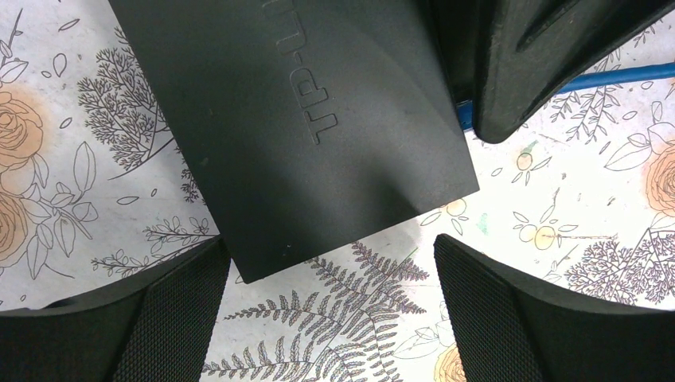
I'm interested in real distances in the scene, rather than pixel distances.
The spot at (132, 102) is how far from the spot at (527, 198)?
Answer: 182 millimeters.
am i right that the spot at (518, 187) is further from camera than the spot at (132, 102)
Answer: Yep.
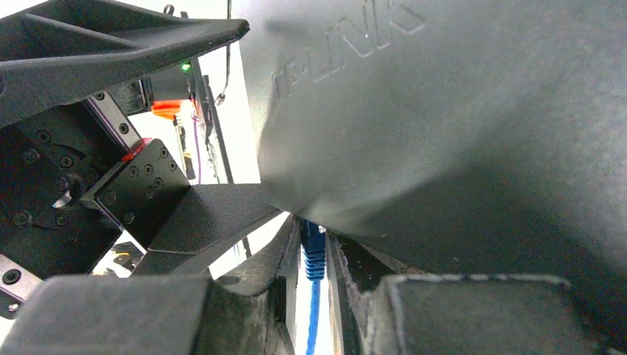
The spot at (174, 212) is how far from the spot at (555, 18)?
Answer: 191 millimeters.
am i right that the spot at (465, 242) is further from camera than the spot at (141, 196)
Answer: Nope.
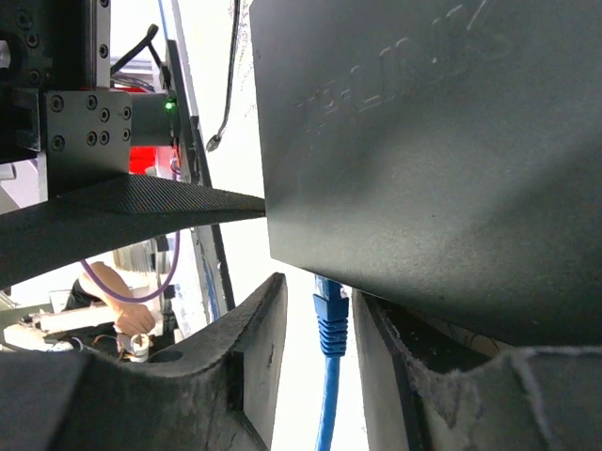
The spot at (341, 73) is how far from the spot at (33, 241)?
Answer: 113 millimeters.
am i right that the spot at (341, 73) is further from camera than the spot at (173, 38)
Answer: Nope.
